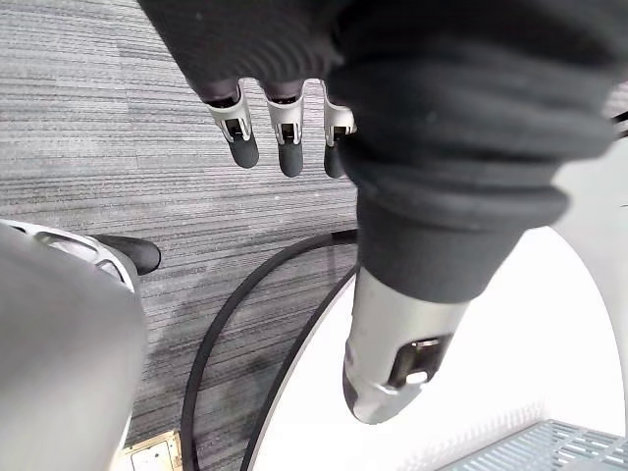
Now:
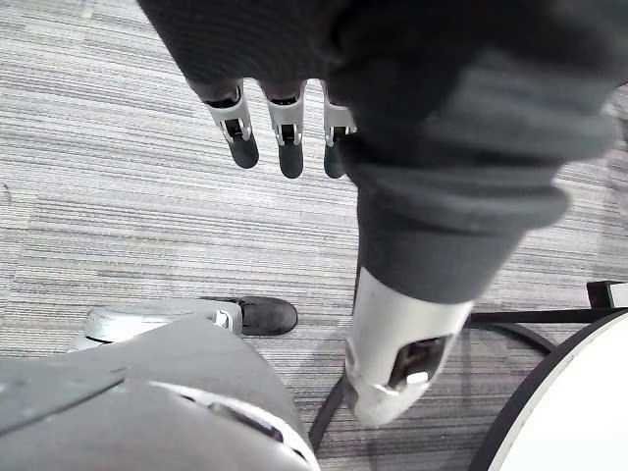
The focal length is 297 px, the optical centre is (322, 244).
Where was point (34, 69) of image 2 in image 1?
out of view
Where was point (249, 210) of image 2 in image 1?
[65, 162]
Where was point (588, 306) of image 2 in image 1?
hidden
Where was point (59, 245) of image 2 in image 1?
out of view
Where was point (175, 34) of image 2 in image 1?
on the gripper
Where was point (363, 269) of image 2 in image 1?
on the gripper
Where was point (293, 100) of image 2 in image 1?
on the gripper
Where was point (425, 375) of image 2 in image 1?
on the gripper
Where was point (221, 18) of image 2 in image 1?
on the gripper
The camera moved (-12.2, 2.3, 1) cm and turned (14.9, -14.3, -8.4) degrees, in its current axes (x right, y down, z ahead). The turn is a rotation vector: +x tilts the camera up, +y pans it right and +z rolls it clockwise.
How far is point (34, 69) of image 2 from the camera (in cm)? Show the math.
Same point in image 1: out of view, so can't triangulate
Depth: about 53.8 cm
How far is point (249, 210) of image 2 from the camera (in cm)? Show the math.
Same point in image 1: (65, 162)
Lens distortion: small
With the camera's turn undone = (65, 162) rotated by (-14.9, 14.3, 8.4) degrees = (187, 223)
Shift in x = 187 - 249 = -62 px
Pixels from centre = 187 - 322 = -135 px
Depth = (focal length * move right - pixels from centre * move ahead) / shift = (297 * (-12.2) - (-135) * 1) / (-62) = (-3623.4 - (-135)) / (-62) = -3488.4 / (-62) = 56.3 cm
